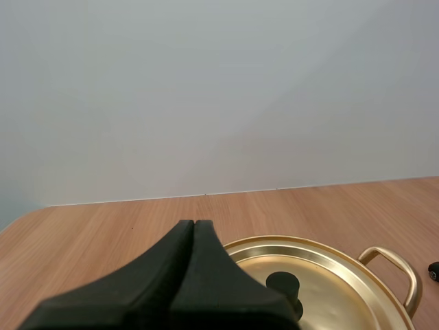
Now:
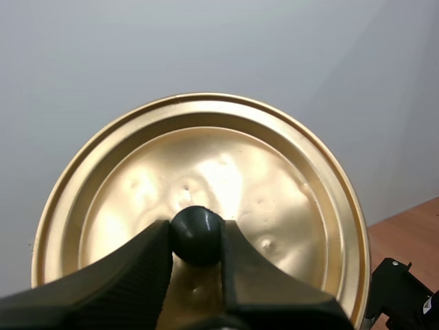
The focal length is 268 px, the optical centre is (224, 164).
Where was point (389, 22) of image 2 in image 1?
out of view
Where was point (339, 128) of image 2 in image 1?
out of view
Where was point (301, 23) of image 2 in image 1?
out of view
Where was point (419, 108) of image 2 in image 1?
out of view
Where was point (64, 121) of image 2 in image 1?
out of view
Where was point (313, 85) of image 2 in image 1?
out of view
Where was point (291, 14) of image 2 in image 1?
out of view
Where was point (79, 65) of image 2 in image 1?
out of view
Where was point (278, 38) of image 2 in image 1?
out of view
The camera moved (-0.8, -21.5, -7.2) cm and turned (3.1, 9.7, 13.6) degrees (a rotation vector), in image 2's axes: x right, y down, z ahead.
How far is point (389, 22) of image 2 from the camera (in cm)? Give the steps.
Same point in image 1: out of view, so can't triangulate
Depth by eye ≈ 49.1 cm
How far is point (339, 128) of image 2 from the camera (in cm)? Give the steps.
Same point in image 1: out of view, so can't triangulate
Depth by eye ≈ 54.7 cm
